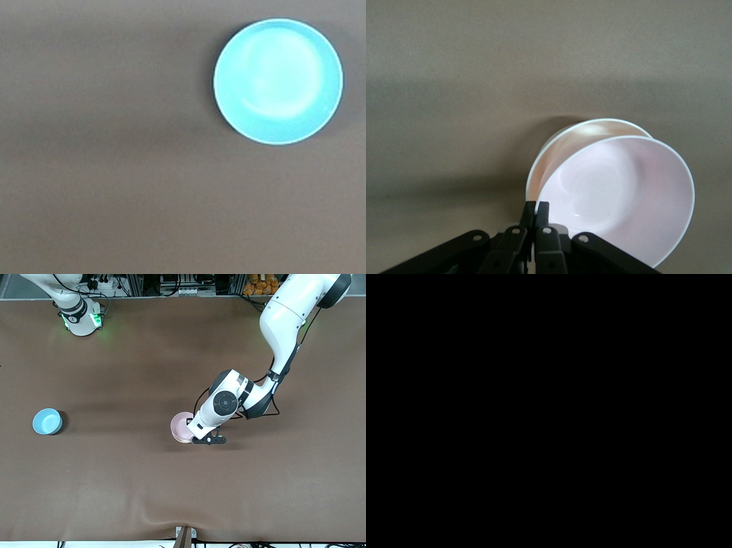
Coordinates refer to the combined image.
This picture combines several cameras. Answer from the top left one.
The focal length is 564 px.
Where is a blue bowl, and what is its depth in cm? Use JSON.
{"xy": [278, 81], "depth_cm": 56.6}
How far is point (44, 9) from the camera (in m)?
0.56
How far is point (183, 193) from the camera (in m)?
0.61
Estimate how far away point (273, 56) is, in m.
0.56
